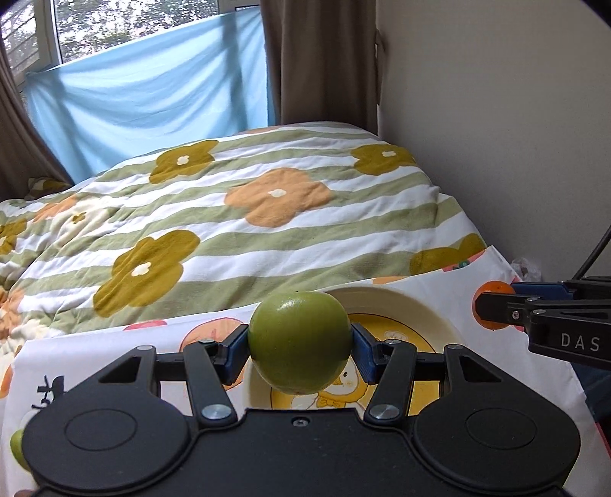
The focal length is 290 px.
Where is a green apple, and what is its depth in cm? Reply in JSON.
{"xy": [300, 333], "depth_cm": 12.0}
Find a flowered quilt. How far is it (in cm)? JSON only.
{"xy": [209, 225], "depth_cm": 69.1}
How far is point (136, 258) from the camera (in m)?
0.627
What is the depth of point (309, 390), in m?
0.127
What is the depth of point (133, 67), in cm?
93.9
